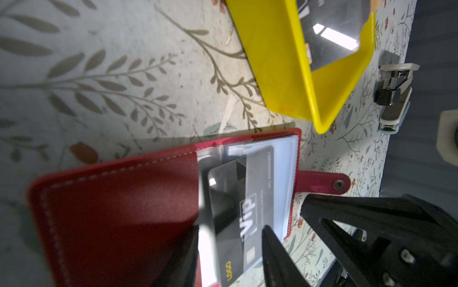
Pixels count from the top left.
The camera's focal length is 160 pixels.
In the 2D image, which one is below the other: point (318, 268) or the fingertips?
Point (318, 268)
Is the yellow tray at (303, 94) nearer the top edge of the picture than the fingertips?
Yes
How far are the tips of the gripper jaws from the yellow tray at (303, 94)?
8.3 cm
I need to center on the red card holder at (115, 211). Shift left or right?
Left
